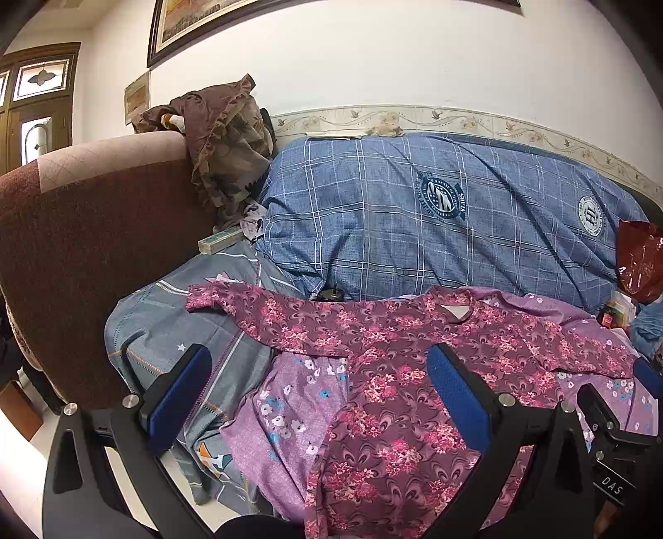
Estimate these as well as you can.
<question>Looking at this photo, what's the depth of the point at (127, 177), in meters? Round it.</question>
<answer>In this image, the depth of the point at (127, 177) is roughly 0.43 meters.</answer>
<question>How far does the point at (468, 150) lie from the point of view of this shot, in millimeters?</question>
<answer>The distance from the camera to the point at (468, 150) is 570 millimeters.</answer>
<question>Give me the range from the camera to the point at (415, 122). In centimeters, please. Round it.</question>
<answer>The point at (415, 122) has a depth from the camera of 75 centimeters.</answer>
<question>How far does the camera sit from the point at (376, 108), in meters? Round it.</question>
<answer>Along the camera's viewing axis, the point at (376, 108) is 0.78 meters out.</answer>
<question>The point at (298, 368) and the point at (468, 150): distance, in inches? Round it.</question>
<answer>The segment joining the point at (298, 368) and the point at (468, 150) has a length of 28 inches.</answer>
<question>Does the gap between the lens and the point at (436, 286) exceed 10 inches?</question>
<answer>Yes</answer>
